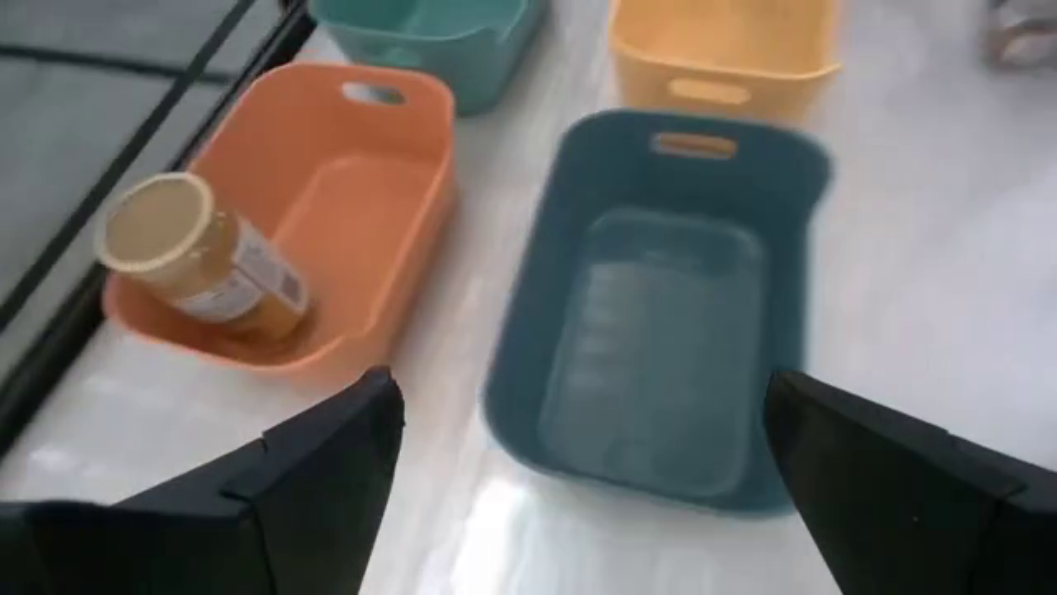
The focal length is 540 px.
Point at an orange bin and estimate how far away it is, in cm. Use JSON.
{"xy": [383, 190], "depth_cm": 39.4}
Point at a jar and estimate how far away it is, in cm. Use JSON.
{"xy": [195, 255], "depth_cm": 25.0}
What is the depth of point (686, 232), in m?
0.345
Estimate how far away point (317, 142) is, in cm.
39.4
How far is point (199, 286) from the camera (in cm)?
26.1
